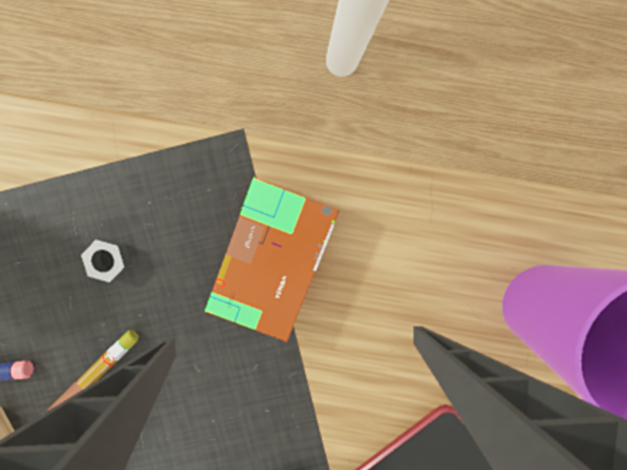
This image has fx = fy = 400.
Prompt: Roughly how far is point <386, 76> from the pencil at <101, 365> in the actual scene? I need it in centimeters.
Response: 108.8 centimeters

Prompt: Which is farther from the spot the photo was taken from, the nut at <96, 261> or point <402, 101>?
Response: Point <402, 101>

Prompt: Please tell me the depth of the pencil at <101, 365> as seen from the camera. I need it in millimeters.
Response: 274 millimeters

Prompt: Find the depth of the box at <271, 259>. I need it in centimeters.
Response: 25.8 centimeters

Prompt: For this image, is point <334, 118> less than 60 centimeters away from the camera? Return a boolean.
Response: False

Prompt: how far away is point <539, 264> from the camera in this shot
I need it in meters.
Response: 0.292 meters

